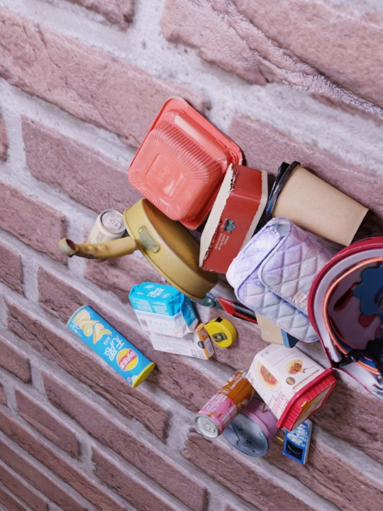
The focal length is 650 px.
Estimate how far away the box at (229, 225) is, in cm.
100.7
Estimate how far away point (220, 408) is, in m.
1.205
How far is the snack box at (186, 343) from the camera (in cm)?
133.1
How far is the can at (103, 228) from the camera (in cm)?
128.2
